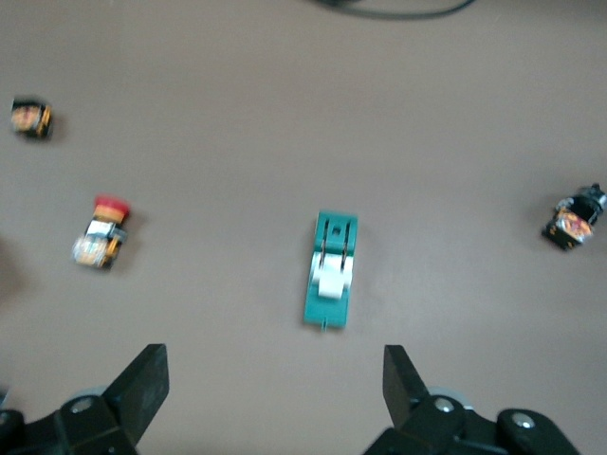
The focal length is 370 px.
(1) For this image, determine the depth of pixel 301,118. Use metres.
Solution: Roughly 0.469 metres.
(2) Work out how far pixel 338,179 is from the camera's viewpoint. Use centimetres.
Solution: It's 44.0 centimetres away.
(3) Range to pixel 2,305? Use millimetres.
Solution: Approximately 398 millimetres.
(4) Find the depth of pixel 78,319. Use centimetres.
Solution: Roughly 39.1 centimetres.
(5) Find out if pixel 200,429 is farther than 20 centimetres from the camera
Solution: yes
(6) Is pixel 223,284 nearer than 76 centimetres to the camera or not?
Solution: yes
